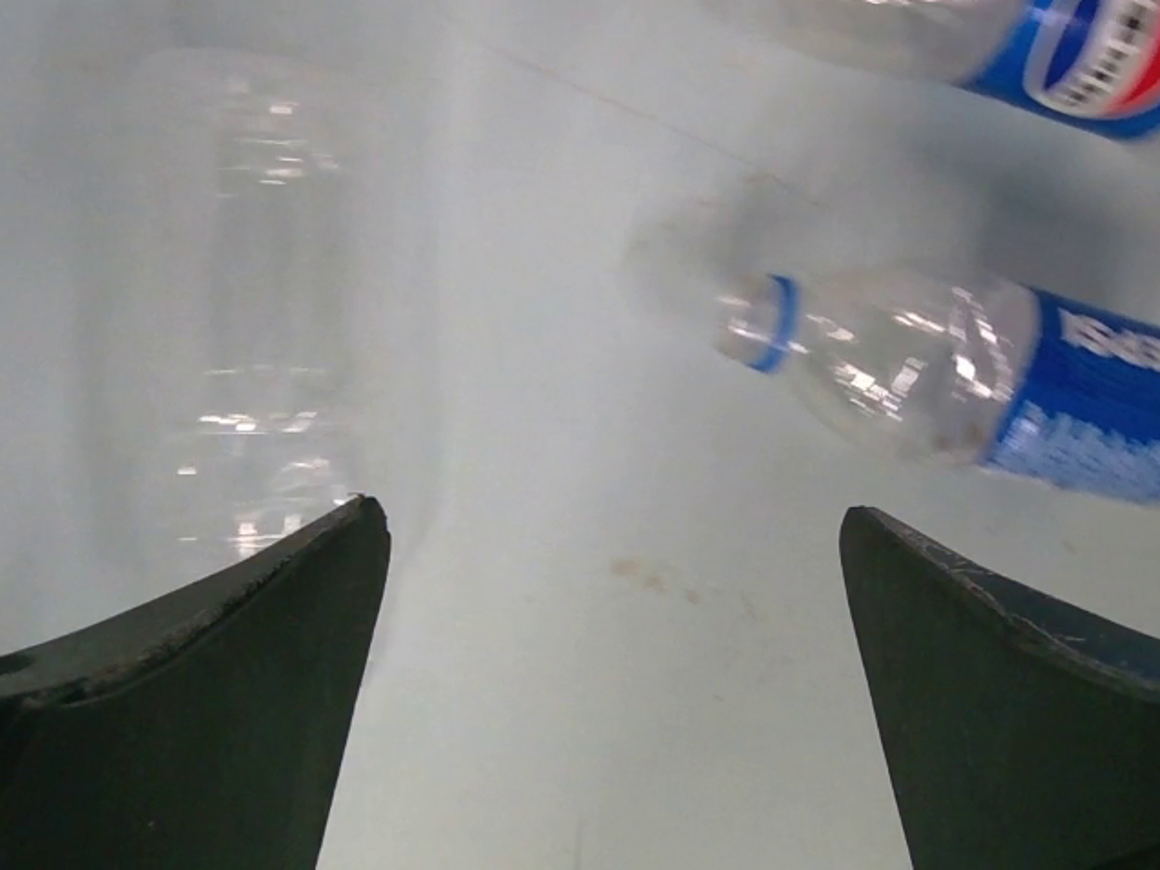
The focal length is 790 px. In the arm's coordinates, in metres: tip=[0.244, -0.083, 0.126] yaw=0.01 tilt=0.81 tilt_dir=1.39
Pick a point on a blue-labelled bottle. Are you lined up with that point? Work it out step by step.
Blue-labelled bottle: at (954, 363)
Going straight down, the gripper lands at: (540, 455)
Offset right in the image ~ 0.125 m
Offset up in the image ~ 0.031 m
Image right, in the arm's axes = (cos(yaw), sin(yaw)) = (cos(0.01), sin(0.01)) = (1.000, 0.010)
Image up, in the arm's axes = (-sin(yaw), cos(yaw)) = (-0.010, 1.000)
Move = offset right * image right + offset up * image up = 0.125 * (1.000, 0.010) + 0.031 * (-0.010, 1.000) = (0.125, 0.032) m
Target = tip + move = (0.244, -0.083) + (0.125, 0.032) = (0.369, -0.051) m
Length of the move = sqrt(0.125**2 + 0.032**2) = 0.129 m
Lined up (within 0.02 m)? 0.129 >= 0.02, so no
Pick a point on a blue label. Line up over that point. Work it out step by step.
Blue label: at (1106, 62)
Going straight down, the gripper lands at: (540, 455)
Offset right in the image ~ 0.171 m
Offset up in the image ~ 0.124 m
Image right, in the arm's axes = (cos(yaw), sin(yaw)) = (cos(0.01), sin(0.01)) = (1.000, 0.010)
Image up, in the arm's axes = (-sin(yaw), cos(yaw)) = (-0.010, 1.000)
Move = offset right * image right + offset up * image up = 0.171 * (1.000, 0.010) + 0.124 * (-0.010, 1.000) = (0.170, 0.126) m
Target = tip + move = (0.244, -0.083) + (0.170, 0.126) = (0.414, 0.043) m
Length of the move = sqrt(0.170**2 + 0.126**2) = 0.212 m
Lined up to begin with (within 0.02 m)? 0.212 >= 0.02, so no
